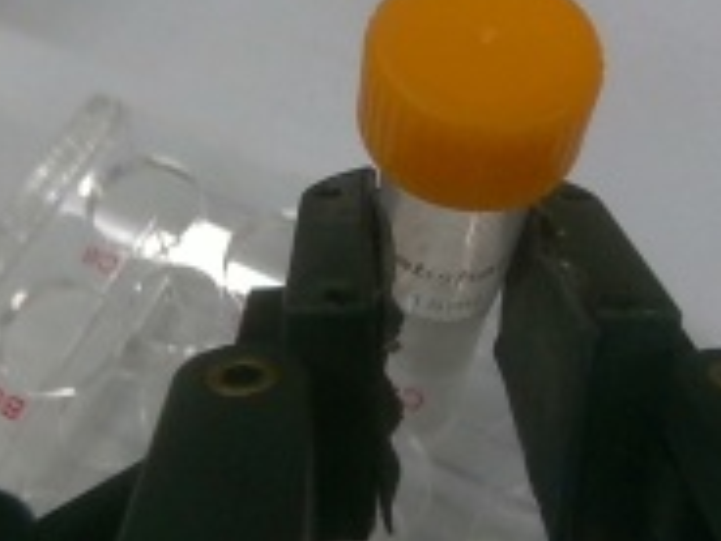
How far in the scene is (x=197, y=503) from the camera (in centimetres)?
5.8

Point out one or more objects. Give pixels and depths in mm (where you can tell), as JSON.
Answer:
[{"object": "orange-capped tube", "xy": [480, 131], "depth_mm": 68}, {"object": "clear plastic rack", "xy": [29, 299]}]

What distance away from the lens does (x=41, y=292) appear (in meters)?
0.201

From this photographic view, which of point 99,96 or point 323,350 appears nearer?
point 323,350

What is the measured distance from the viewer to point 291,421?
0.219 feet

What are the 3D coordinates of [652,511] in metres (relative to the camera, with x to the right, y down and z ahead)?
(0.027, 0.022, 0.081)

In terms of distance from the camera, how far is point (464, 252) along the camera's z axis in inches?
3.41

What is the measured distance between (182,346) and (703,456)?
14.5 centimetres

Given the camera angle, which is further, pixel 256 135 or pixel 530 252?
pixel 256 135

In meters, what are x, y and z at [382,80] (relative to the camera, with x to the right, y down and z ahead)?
(0.002, -0.016, 0.070)

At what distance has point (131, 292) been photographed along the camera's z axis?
0.664ft

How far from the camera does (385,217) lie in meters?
0.088

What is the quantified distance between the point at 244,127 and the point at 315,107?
0.020 meters

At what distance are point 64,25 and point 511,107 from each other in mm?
207

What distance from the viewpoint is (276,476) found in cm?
6.1

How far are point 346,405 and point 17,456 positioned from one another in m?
0.130

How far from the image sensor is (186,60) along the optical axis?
237mm

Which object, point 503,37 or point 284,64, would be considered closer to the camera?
point 503,37
